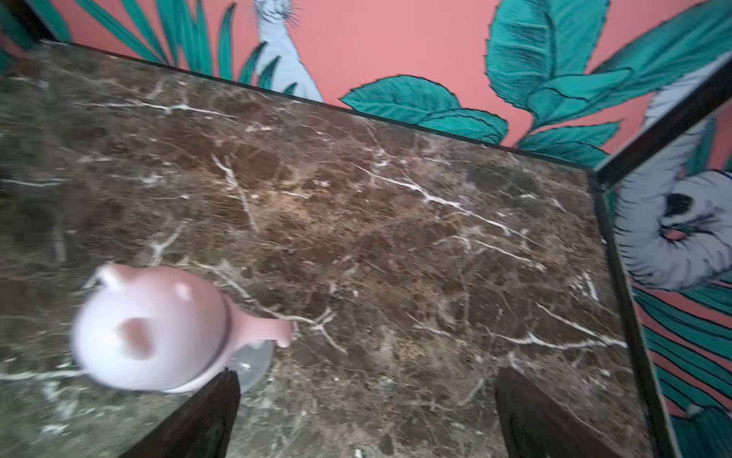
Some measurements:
Operator: hey which is further back, the spot at pixel column 420, row 197 or the spot at pixel column 201, row 433
Robot: spot at pixel column 420, row 197
Operator: Would you say the spot at pixel column 496, row 391 is behind the spot at pixel column 618, row 240, depth-wise, from the camera's view? Yes or no?
Robot: No
Operator: Now find how far the spot at pixel column 496, row 391 is from the spot at pixel column 630, row 39. Answer in cm. No need to be exact.
Robot: 51
Operator: Please give distance of the spot at pixel column 201, row 433 from the spot at pixel column 420, row 197. Answer in cm. No need to be exact.
Robot: 39
